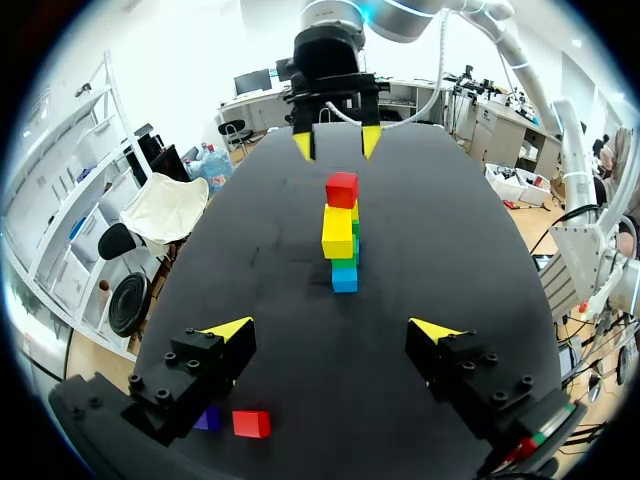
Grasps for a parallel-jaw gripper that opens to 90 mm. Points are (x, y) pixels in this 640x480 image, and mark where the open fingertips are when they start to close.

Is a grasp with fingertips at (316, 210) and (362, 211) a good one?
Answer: Yes

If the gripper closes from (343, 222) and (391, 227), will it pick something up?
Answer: No

